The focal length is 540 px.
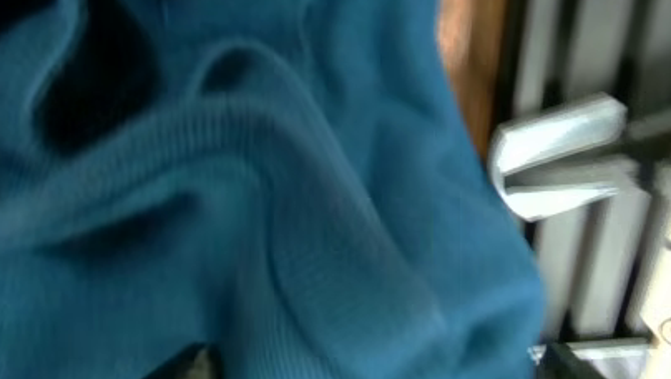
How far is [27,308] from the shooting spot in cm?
11.9

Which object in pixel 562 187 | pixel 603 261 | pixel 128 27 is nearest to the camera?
pixel 128 27

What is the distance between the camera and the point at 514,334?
5.45 inches

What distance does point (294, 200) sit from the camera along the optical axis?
0.367ft

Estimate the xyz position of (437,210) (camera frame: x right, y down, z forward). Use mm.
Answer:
(24, 5, 127)

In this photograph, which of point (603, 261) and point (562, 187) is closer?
point (562, 187)

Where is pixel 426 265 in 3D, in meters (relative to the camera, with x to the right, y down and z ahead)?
(0.021, 0.017, 0.123)

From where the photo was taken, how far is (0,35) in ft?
0.343

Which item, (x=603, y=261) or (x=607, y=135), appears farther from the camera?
(x=603, y=261)

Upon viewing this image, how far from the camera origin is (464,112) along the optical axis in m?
0.159

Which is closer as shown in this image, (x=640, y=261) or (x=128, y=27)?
(x=128, y=27)

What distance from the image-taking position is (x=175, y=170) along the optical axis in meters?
0.113

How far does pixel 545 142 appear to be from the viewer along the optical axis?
0.463 feet

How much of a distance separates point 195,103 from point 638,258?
148 mm

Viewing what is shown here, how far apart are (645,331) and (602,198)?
63mm

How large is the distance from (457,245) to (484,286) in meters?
0.012

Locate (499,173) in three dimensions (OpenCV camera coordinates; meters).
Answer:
(0.046, -0.004, 0.147)

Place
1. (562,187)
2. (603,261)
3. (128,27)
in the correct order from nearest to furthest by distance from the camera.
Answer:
(128,27) < (562,187) < (603,261)

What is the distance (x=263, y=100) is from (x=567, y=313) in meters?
0.130

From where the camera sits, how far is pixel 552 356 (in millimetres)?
86

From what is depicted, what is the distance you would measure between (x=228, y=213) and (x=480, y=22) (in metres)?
0.087

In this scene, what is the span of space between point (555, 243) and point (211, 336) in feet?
0.355

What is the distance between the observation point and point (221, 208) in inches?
4.56
